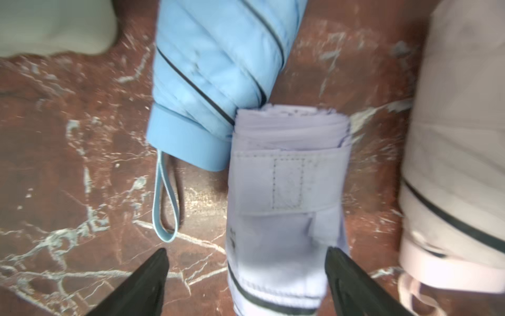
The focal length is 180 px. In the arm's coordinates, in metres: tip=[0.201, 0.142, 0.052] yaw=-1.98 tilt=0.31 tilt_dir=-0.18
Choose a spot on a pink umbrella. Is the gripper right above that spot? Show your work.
Pink umbrella: at (451, 136)
Spot straight below the gripper: (249, 256)
Error right in the image ≈ 0.099 m
Error up in the image ≈ 0.061 m
Image right, in the arm's axes = (cos(yaw), sin(yaw)) = (cos(-1.98), sin(-1.98)) = (-0.398, -0.917)
Image up, in the arm's axes = (-sin(yaw), cos(yaw)) = (0.917, -0.398)
Move = error right * image right + error up * image up = 0.099 * (-0.398, -0.917) + 0.061 * (0.917, -0.398) = (0.017, -0.115) m
Target = tip + move = (0.201, 0.142) + (0.017, -0.115) = (0.218, 0.027) m
Length of the move = sqrt(0.017^2 + (-0.115)^2) = 0.116 m
Lined up (within 0.02 m)? 0.116 >= 0.02, so no
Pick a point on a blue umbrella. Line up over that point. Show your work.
Blue umbrella: at (218, 68)
Spot straight below the gripper: (249, 256)
Error right in the image ≈ -0.017 m
Error up in the image ≈ 0.091 m
Image right, in the arm's axes = (cos(yaw), sin(yaw)) = (cos(-1.98), sin(-1.98)) = (-0.398, -0.917)
Image up, in the arm's axes = (-sin(yaw), cos(yaw)) = (0.917, -0.398)
Move = error right * image right + error up * image up = -0.017 * (-0.398, -0.917) + 0.091 * (0.917, -0.398) = (0.090, -0.021) m
Target = tip + move = (0.201, 0.142) + (0.090, -0.021) = (0.291, 0.121) m
Length of the move = sqrt(0.090^2 + (-0.021)^2) = 0.092 m
Lined up to begin with (within 0.02 m)? 0.092 >= 0.02, so no
